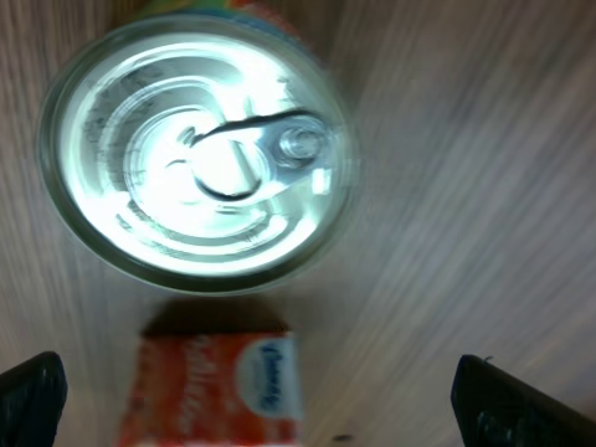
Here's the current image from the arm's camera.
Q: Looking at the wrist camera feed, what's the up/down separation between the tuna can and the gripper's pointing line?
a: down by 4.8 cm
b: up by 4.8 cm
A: b
